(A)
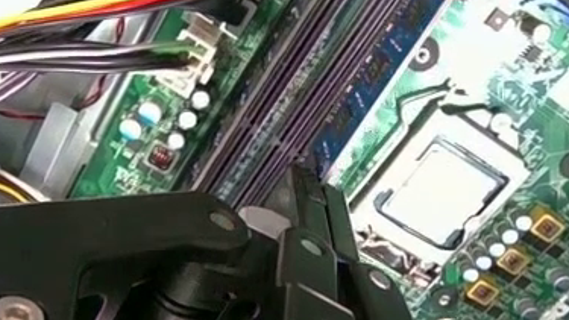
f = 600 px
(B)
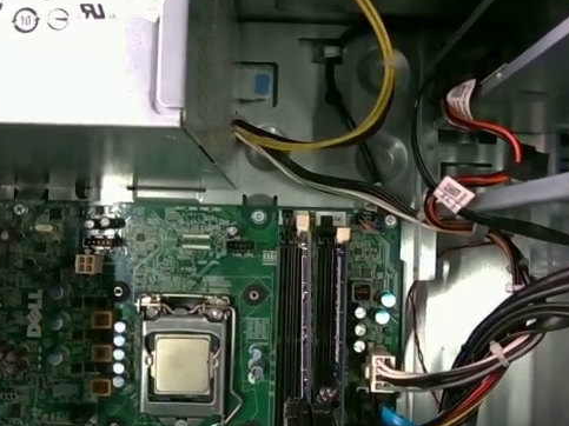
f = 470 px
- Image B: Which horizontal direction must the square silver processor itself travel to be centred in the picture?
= right
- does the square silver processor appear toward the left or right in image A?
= right
